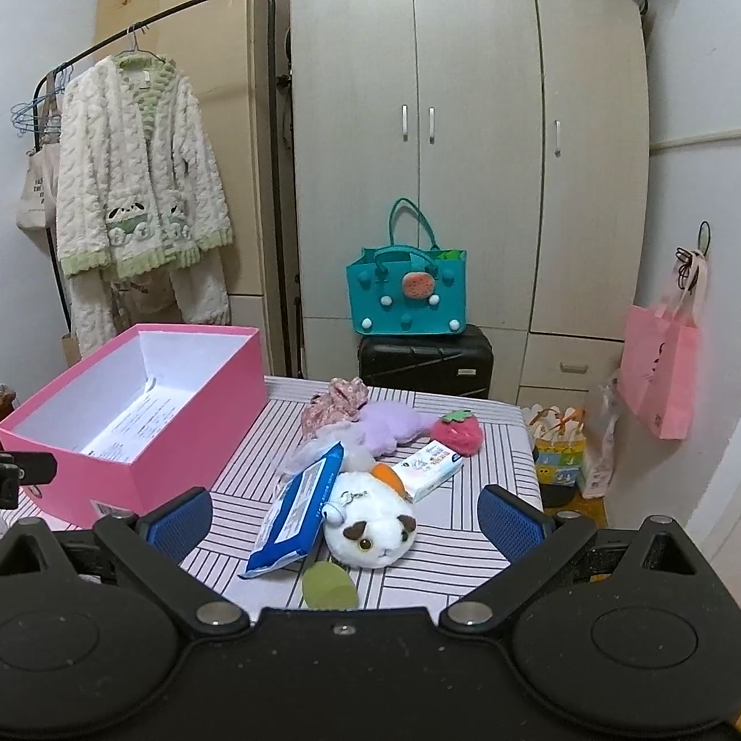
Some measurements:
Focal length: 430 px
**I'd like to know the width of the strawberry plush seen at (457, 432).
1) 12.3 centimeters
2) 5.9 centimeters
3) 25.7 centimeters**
2

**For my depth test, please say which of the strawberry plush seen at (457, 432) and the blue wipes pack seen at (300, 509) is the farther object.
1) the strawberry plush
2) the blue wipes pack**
1

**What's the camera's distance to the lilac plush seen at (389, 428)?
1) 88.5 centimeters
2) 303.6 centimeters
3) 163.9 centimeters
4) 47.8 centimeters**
4

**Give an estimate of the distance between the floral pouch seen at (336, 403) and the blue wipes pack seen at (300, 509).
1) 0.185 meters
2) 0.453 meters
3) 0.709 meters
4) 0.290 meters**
1

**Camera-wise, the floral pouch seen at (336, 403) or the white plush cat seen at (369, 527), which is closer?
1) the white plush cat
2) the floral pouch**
1

